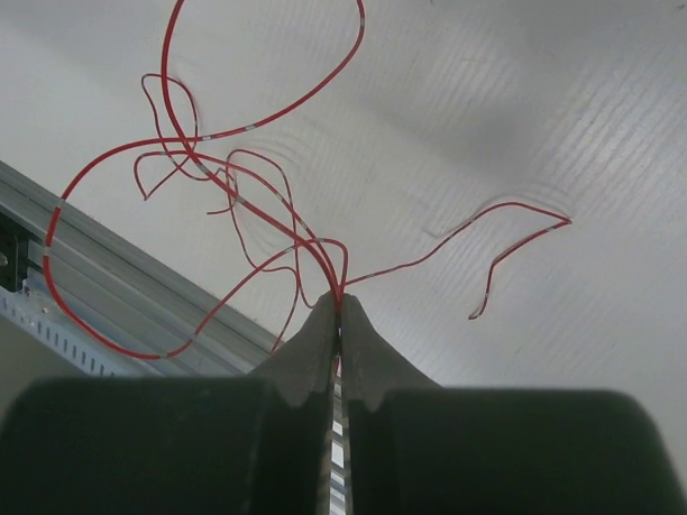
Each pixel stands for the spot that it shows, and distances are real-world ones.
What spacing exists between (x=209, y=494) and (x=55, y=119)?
0.36 metres

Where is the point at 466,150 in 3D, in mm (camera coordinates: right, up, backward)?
(62, 54, -221)

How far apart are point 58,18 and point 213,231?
16.7 centimetres

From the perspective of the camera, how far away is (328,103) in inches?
9.33

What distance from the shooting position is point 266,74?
243 millimetres

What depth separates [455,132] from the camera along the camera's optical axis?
220 millimetres

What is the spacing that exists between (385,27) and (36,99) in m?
0.26

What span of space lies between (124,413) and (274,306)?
272 mm

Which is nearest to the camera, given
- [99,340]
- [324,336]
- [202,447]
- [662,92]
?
[202,447]

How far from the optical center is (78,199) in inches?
13.08

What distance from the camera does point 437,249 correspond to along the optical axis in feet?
0.80

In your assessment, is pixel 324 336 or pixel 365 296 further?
pixel 365 296

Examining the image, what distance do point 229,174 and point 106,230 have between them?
0.427 ft

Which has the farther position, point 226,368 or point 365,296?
point 226,368

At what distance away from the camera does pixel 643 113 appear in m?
0.19

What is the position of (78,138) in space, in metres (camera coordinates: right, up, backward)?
(-0.190, 0.085, -0.310)

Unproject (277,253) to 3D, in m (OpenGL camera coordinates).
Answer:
(-0.043, 0.003, -0.284)

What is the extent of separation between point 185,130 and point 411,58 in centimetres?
14.7

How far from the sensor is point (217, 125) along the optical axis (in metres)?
0.27

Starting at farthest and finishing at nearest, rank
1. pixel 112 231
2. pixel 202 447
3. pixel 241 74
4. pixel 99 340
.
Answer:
pixel 99 340, pixel 112 231, pixel 241 74, pixel 202 447

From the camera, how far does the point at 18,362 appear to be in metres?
0.46

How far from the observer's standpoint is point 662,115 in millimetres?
187

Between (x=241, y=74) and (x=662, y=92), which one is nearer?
(x=662, y=92)
